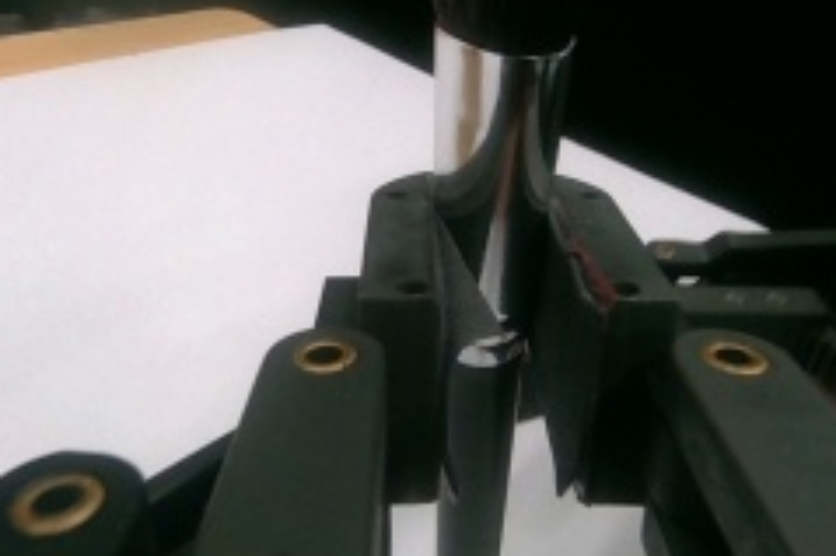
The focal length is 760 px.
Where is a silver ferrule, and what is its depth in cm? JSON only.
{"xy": [498, 89], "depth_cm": 8.2}
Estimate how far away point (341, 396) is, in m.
0.07
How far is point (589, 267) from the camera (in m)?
0.08
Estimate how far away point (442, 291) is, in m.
0.08
